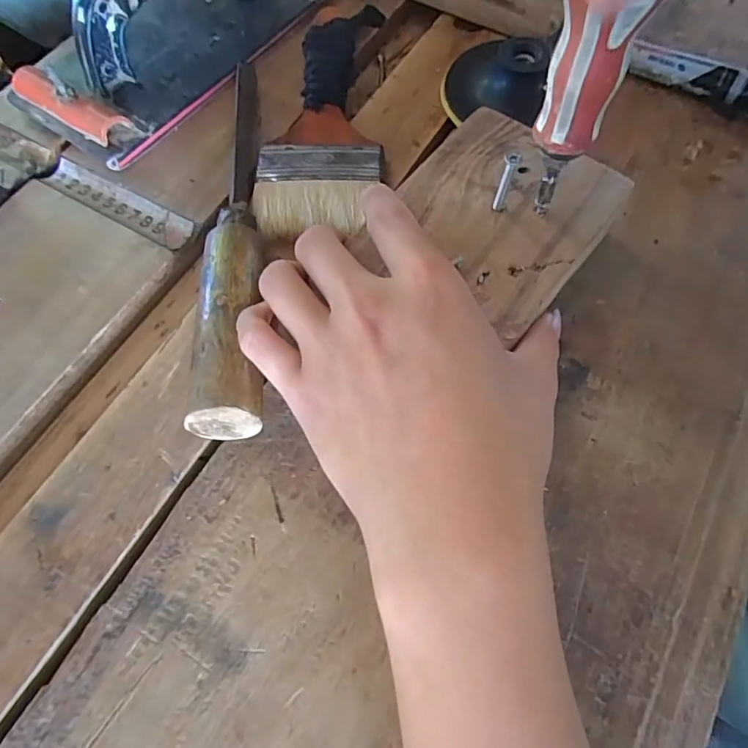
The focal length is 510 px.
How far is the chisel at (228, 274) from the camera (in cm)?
26.1
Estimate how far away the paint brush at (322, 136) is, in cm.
31.1
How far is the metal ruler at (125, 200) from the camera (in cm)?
30.4
